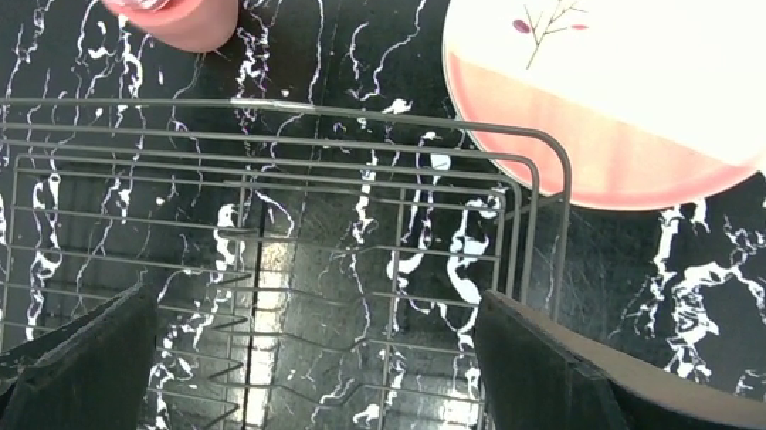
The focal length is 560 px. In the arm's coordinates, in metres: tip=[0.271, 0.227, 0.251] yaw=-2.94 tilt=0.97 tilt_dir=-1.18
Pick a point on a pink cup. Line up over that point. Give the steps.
Pink cup: pixel (196, 23)
Going straight down, the gripper lands at: (409, 283)
Error right in the picture ≈ -0.121 m
Error up in the picture ≈ 0.164 m
Picture right, in the arm's axes = (cos(yaw), sin(yaw)) = (cos(-2.94), sin(-2.94)) = (-0.980, -0.200)
Picture up, in the arm's axes = (-sin(yaw), cos(yaw)) = (0.200, -0.980)
Move = error right × picture right + error up × picture up = -0.121 × (-0.980, -0.200) + 0.164 × (0.200, -0.980) = (0.151, -0.137) m
New position = tip + move = (0.271, 0.227) + (0.151, -0.137) = (0.422, 0.090) m
Length of the move = √(0.151² + (-0.137)²) = 0.204 m
Lined up before the move (within 0.02 m)? 0.204 ≥ 0.02, so no
